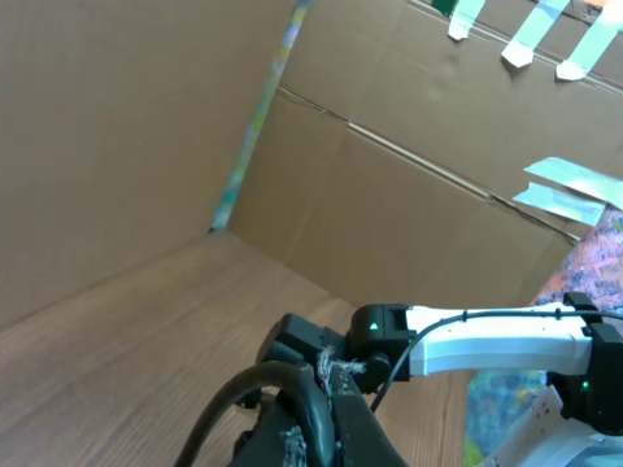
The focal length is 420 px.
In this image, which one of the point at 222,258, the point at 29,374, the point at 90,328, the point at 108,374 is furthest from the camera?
the point at 222,258

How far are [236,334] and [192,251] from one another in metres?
0.30

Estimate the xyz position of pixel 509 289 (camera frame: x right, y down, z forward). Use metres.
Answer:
(0.479, 0.136, 1.000)

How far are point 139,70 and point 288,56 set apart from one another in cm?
47.4

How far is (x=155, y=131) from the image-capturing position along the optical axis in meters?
0.79

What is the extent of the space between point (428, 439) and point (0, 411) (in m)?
0.73

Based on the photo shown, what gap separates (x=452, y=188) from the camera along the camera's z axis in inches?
38.87

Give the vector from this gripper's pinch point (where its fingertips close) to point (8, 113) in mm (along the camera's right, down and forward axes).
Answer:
(-378, -183, 437)

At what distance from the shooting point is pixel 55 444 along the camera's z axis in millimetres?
573

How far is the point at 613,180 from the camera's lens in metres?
0.86

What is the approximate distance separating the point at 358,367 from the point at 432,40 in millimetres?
780

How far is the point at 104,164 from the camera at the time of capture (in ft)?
2.36

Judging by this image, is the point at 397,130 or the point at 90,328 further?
the point at 397,130

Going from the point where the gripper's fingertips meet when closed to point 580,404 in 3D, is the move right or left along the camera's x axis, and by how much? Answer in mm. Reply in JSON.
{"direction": "right", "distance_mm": 277}

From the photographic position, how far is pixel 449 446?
846 millimetres

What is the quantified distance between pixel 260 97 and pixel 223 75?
19.9 cm

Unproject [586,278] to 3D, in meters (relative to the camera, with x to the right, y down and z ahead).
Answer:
(0.627, 0.102, 0.935)

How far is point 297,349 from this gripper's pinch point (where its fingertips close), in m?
0.38

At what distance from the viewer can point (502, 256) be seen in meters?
0.98

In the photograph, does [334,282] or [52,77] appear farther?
[334,282]

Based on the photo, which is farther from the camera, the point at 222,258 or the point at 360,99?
the point at 222,258

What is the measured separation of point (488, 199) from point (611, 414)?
0.62 m

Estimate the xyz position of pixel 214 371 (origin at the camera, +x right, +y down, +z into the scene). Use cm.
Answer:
(-17.8, 25.6, 78.7)

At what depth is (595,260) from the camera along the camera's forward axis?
91.9 centimetres

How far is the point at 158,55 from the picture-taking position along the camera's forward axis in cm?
70.1

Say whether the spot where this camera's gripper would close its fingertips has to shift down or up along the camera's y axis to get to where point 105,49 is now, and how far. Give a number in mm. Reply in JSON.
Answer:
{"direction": "up", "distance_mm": 295}

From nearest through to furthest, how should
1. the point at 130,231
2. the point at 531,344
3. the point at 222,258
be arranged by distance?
the point at 531,344
the point at 130,231
the point at 222,258
